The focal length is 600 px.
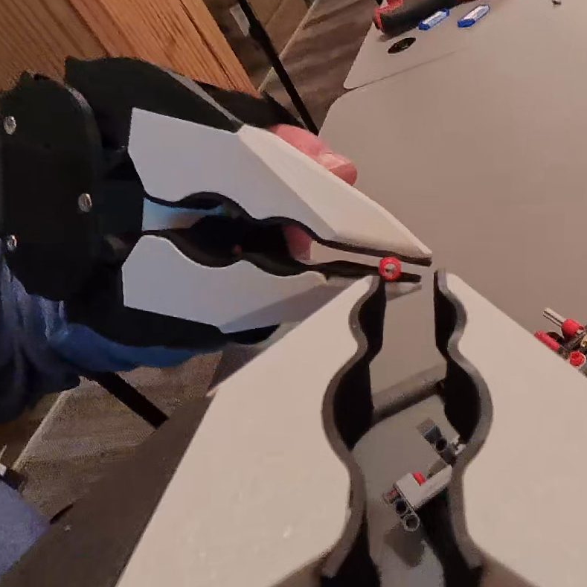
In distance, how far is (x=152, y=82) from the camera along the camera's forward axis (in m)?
0.195

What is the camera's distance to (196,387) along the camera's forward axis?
1.730 metres

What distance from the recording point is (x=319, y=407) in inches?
3.59

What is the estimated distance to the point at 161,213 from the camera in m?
0.222

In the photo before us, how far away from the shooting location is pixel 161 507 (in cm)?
7.8

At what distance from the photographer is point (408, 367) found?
0.330m

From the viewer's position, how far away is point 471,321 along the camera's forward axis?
0.355 ft

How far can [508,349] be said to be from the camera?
9.9 cm
